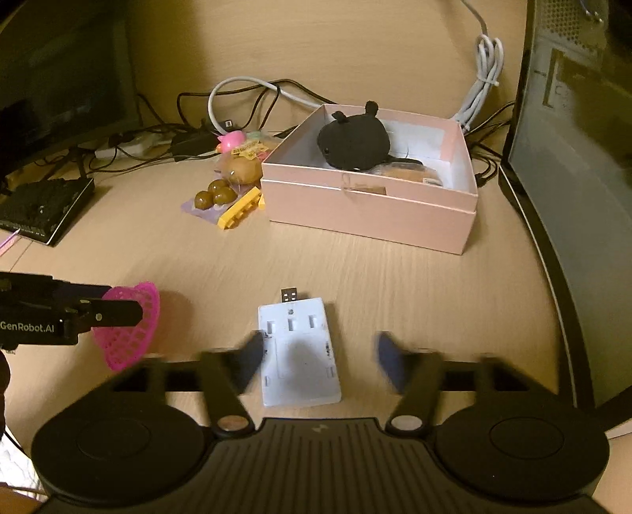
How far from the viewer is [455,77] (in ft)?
1.163

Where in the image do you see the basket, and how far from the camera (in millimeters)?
(130, 332), 175 millimeters

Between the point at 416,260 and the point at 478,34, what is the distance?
0.358 metres

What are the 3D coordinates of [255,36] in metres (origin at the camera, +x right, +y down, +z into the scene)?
(-0.103, -0.363, 0.373)

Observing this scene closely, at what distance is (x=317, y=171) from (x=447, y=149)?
0.764 ft

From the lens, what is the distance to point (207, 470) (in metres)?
0.043

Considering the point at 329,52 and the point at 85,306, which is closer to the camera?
the point at 85,306

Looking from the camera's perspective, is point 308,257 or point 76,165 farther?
point 76,165

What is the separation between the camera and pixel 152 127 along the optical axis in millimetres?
503

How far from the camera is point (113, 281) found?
10.78 inches

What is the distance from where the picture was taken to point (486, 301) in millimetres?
231

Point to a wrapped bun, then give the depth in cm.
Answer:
(243,168), 34.2 cm

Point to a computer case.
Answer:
[585,198]

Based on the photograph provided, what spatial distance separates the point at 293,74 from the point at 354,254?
0.334 metres

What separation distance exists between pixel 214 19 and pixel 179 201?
1.059 feet

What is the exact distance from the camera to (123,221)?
0.350 metres

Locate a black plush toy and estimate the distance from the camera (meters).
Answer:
(354, 142), 0.343 meters

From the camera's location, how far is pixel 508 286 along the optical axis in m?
0.240

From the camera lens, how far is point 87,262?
29.9 cm

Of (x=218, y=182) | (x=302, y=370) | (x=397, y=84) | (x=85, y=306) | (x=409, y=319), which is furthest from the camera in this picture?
(x=397, y=84)

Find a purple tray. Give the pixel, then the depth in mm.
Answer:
(204,214), 340 mm

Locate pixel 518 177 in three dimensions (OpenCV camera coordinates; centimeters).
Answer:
(24.4, -10.7, 30.0)

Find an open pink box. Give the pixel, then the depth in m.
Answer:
(367, 214), 0.271 m
